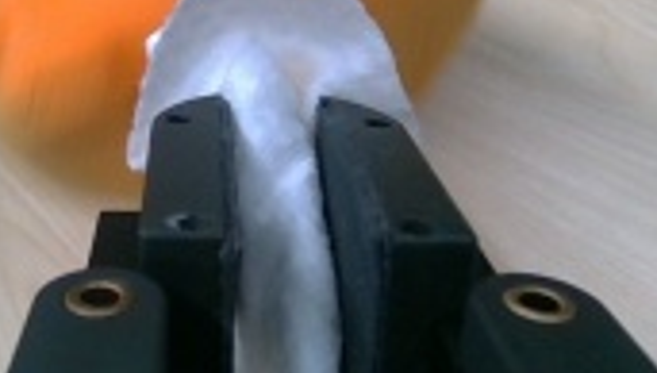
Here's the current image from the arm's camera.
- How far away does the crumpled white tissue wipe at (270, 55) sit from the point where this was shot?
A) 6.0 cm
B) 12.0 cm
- B
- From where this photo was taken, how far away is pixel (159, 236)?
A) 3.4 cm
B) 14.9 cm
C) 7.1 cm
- C
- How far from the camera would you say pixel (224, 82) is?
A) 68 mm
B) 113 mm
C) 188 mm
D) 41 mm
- B
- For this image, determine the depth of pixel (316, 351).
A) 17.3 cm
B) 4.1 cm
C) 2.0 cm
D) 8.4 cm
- D
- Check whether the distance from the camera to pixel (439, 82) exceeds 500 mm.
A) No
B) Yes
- A
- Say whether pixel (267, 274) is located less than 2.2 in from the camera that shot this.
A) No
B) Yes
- A
